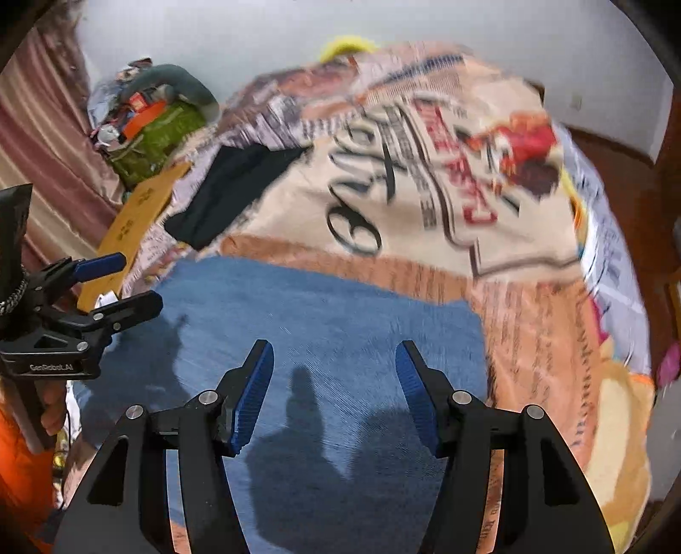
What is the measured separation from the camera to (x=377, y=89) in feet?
1.364

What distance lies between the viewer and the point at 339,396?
0.472 feet

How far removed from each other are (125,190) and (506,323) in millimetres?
2008

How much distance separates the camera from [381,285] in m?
0.227

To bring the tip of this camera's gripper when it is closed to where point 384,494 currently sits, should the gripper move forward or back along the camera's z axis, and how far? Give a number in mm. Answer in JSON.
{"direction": "back", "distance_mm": 21}

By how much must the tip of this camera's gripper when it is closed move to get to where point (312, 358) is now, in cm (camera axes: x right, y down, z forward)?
(-1.4, 1.0, 3.0)

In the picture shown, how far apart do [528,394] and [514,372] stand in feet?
0.076

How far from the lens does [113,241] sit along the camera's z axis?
0.602 m

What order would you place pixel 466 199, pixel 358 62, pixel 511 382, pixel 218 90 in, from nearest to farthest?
pixel 511 382 → pixel 466 199 → pixel 358 62 → pixel 218 90

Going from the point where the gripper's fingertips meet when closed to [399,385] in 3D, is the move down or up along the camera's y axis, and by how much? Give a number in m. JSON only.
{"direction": "down", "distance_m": 0.024}

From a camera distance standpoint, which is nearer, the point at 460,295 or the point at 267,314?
the point at 267,314

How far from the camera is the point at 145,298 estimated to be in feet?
0.450

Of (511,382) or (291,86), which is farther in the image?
(291,86)

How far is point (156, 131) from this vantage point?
1.028 meters

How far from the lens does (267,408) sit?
14.3 cm

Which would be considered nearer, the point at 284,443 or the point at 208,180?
the point at 284,443

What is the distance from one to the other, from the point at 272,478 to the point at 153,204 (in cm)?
76.3

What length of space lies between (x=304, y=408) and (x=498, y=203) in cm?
26.3

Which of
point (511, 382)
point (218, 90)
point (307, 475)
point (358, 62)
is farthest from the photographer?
point (218, 90)

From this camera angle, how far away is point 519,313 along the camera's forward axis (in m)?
0.189

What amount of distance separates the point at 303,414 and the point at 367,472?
5.1 cm

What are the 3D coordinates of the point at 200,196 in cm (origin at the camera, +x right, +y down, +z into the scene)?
(-26.0, -17.1, 45.1)

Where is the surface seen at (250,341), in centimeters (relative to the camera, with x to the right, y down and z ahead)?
(-5.7, 4.0, 17.3)

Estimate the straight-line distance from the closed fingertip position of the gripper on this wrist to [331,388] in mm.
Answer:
31

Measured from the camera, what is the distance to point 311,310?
7.07 inches

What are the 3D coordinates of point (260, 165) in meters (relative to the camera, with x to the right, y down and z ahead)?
(-0.141, -0.229, 0.465)

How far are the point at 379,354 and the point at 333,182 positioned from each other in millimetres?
176
